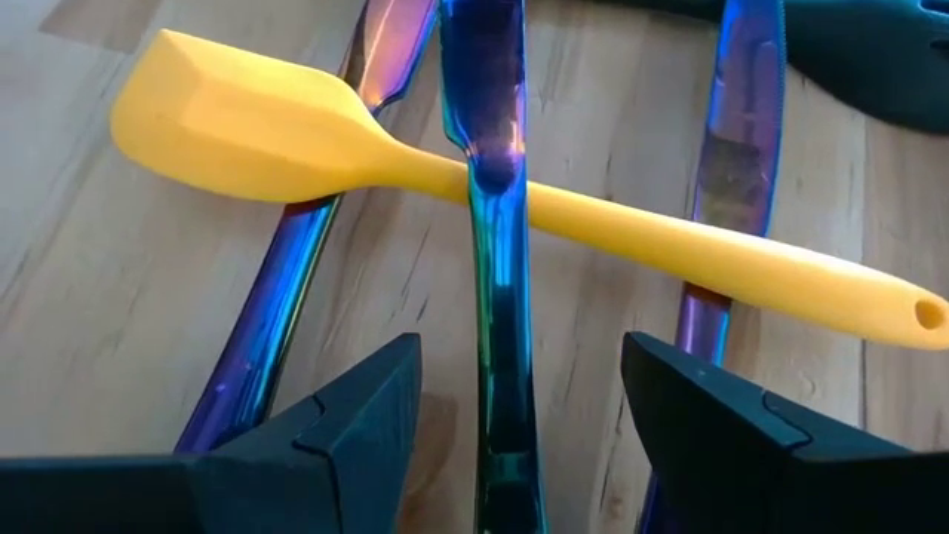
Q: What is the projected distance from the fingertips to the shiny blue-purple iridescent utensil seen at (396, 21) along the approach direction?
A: 2.1 inches.
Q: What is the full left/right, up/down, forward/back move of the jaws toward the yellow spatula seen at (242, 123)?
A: 2.6 inches to the left; 1.9 inches up; 0.8 inches forward.
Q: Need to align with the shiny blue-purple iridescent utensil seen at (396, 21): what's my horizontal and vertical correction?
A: 1.4 inches to the left; 2.9 inches up.
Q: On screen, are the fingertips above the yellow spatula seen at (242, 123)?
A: No.
